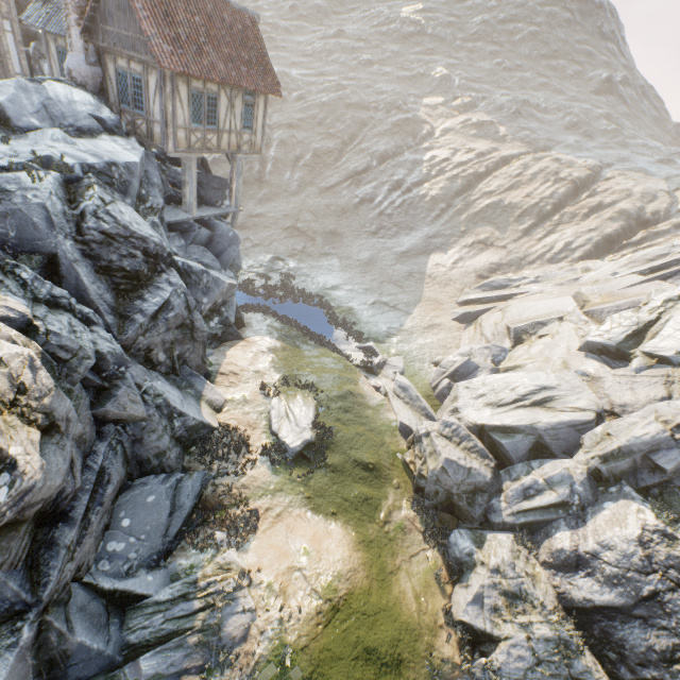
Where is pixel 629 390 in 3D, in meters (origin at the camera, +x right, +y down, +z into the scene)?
(12.03, 2.10, 14.12)

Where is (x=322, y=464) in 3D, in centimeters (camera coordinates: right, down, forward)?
(-69, 493, 1343)

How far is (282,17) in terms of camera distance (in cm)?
7138

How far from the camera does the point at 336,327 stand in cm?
2448

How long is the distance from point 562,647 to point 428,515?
498cm

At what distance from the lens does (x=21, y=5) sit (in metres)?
19.8

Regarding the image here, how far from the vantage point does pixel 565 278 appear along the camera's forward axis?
26750mm

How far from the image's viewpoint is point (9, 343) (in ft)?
16.8

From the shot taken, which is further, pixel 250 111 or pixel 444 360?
pixel 444 360

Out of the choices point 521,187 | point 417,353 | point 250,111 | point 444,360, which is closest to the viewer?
point 250,111

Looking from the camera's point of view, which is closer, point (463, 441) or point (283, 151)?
point (463, 441)

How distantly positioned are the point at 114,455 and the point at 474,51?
307ft

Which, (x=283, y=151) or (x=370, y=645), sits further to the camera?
(x=283, y=151)

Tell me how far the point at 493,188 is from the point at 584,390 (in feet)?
101

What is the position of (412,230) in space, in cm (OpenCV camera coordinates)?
(762, -1151, 3559)

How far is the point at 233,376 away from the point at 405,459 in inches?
339

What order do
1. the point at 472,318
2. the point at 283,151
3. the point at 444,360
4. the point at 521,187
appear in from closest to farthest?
the point at 444,360 → the point at 472,318 → the point at 521,187 → the point at 283,151

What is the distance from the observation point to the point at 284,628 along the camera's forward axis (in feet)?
26.5

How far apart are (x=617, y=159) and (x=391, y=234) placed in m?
37.3

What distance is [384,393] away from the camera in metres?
19.4

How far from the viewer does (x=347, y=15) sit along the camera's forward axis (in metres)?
76.7

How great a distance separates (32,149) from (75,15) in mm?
8997

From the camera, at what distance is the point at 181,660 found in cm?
730
